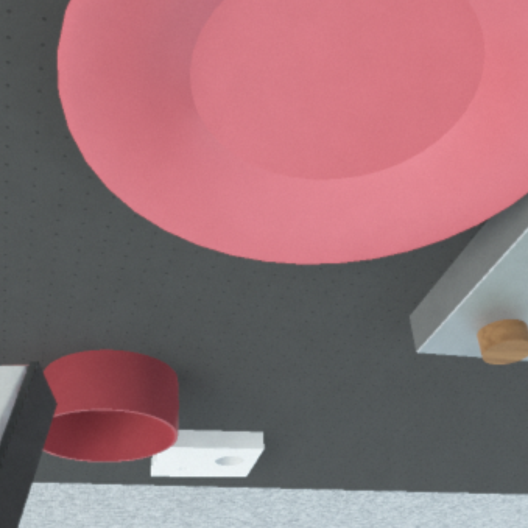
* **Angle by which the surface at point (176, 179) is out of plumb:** 72°
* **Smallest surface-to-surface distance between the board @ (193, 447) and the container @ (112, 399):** 1.5 in
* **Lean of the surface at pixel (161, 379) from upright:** 4°
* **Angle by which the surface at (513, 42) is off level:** 27°
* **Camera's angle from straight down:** 56°
